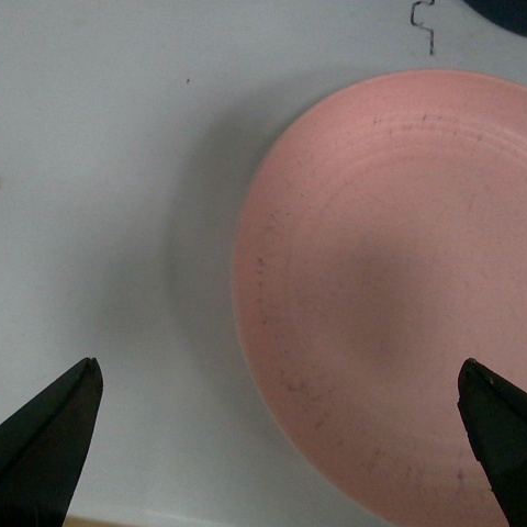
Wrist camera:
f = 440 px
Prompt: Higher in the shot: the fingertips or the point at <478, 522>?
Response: The fingertips.

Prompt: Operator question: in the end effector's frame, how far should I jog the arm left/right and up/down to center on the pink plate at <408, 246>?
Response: Right 0.085 m / down 0.035 m.

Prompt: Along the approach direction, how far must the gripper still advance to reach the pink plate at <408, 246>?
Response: 0.129 m.

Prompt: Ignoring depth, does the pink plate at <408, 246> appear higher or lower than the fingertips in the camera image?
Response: Higher.

